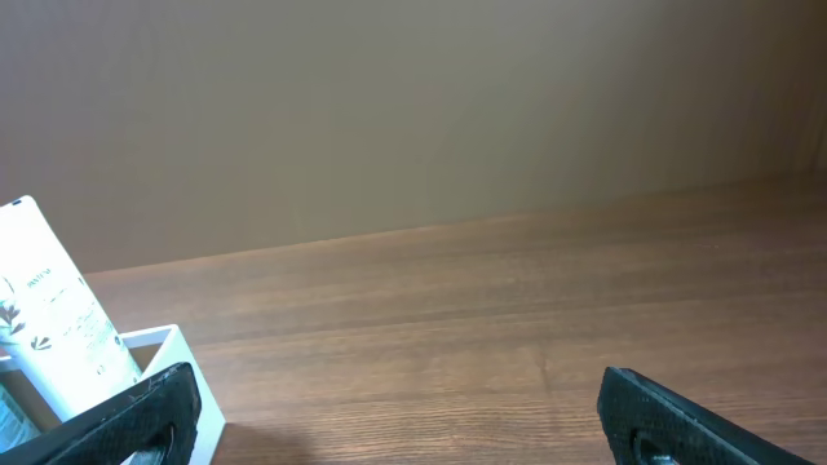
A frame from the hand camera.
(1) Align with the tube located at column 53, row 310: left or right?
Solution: left
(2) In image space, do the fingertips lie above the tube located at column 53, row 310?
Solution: no
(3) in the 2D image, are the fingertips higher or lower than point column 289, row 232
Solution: lower
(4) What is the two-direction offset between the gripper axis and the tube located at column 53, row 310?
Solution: left 8.2 inches, down 2.8 inches
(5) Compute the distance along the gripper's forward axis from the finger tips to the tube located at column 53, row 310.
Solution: around 5.0 inches
